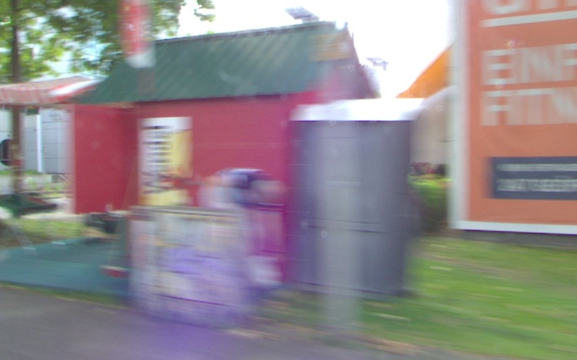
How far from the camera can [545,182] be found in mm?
10762

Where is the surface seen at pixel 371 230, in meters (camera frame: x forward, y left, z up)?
(5.96, -0.87, -0.51)

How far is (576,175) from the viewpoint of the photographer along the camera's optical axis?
10.5 m

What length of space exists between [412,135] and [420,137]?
1.24 feet

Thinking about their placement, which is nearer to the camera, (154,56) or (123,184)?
(123,184)

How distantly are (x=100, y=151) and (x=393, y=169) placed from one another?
3539 mm

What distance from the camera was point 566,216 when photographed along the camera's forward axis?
10.6 m

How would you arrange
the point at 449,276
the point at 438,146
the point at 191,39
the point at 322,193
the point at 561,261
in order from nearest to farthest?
the point at 322,193, the point at 449,276, the point at 191,39, the point at 561,261, the point at 438,146

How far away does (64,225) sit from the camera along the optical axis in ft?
44.2

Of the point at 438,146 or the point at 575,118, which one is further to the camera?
the point at 438,146

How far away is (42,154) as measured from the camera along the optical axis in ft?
158

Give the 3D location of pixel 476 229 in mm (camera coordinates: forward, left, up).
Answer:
(11283, -3707, -941)

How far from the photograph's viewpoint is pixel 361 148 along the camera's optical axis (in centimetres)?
607

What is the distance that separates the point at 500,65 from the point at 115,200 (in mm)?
7712

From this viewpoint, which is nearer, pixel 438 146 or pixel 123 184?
pixel 123 184

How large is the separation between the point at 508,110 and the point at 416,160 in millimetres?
5209

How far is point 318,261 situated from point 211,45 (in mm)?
3365

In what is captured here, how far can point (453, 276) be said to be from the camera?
7.70 m

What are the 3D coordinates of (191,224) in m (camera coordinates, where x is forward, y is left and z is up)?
(5.07, 0.86, -0.38)

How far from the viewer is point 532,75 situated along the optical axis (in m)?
10.8

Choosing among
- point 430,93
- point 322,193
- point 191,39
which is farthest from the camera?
point 430,93

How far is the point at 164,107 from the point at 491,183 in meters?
6.93

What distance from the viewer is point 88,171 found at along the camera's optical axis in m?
6.80
